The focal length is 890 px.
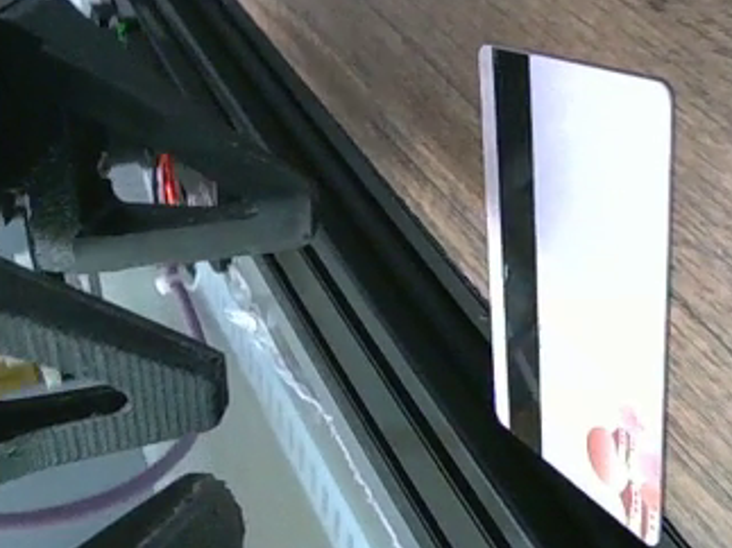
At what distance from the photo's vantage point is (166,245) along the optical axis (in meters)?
0.220

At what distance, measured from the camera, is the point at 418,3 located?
0.190 meters

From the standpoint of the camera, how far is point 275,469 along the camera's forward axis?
15.69 inches

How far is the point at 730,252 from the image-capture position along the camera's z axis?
0.402ft

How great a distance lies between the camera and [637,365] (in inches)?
5.87

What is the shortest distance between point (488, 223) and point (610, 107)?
2.02 inches

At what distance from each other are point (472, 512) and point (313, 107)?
0.408 feet

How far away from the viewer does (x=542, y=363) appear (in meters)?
0.178

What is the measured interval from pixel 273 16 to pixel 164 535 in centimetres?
21.9

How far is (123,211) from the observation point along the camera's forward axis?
0.749 feet

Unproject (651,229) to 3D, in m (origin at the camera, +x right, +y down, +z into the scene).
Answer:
(0.046, -0.007, 0.137)

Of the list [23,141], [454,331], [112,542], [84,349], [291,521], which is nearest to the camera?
[112,542]

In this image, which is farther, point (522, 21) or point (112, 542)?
point (522, 21)

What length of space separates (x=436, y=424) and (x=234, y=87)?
0.157 metres

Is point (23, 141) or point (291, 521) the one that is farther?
point (291, 521)

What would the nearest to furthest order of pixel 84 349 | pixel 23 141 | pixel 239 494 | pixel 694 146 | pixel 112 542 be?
1. pixel 112 542
2. pixel 694 146
3. pixel 84 349
4. pixel 23 141
5. pixel 239 494

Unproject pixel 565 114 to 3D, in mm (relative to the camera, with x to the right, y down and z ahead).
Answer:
(35, -28, 150)

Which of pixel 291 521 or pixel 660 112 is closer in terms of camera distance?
pixel 660 112

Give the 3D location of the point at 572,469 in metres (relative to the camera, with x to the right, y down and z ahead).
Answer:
(0.042, 0.040, 0.177)

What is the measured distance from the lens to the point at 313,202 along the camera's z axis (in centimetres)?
20.5

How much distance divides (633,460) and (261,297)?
0.221 meters

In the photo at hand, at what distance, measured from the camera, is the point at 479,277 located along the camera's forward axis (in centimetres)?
19.5

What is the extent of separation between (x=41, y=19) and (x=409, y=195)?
9.1 centimetres
